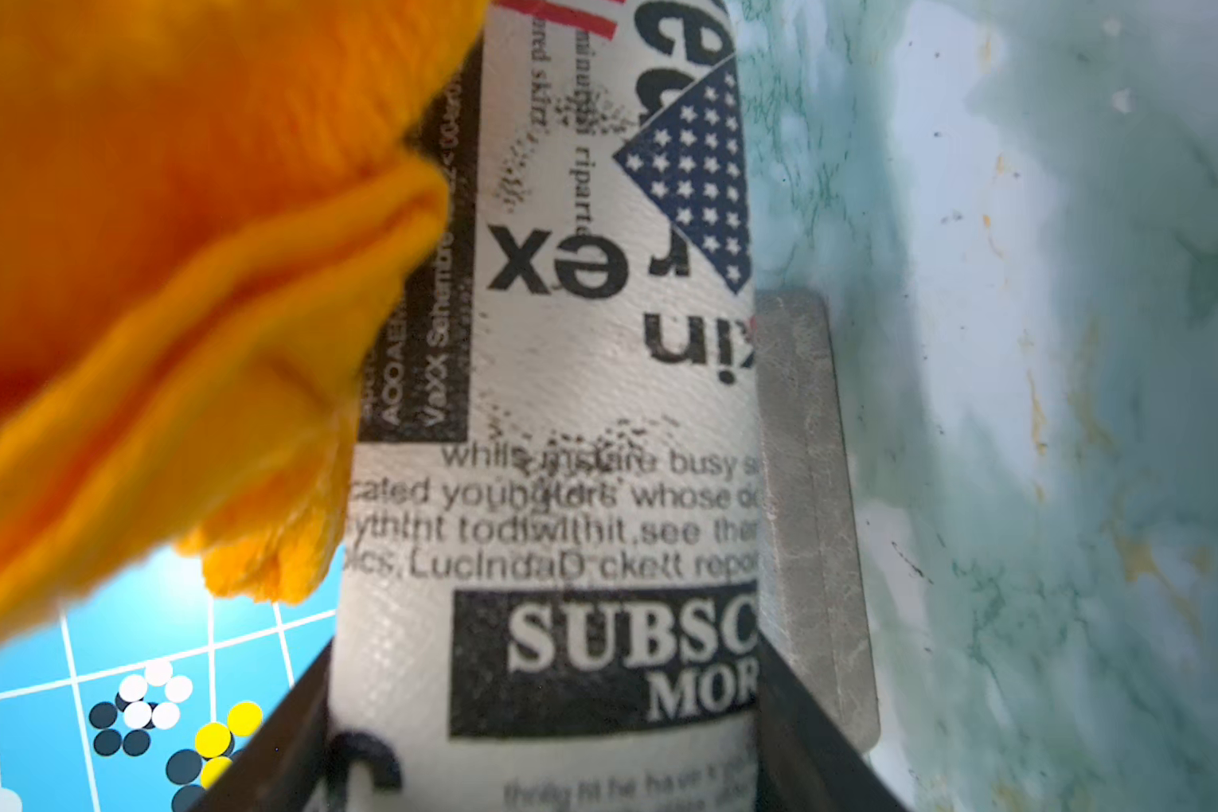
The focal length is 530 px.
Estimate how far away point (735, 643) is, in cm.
6.8
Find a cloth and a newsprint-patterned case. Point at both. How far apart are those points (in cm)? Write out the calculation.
Cloth: pixel (38, 255), depth ≈ 4.9 cm
Newsprint-patterned case: pixel (576, 378), depth ≈ 6.8 cm
Offset across the image ≈ 5.3 cm
Depth offset = 6.8 - 4.9 = 1.9 cm
Distance = sqrt(offset across the image^2 + depth offset^2) = sqrt(5.3^2 + 1.9^2) = 5.6 cm
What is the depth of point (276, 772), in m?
0.064
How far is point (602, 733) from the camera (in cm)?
6.2
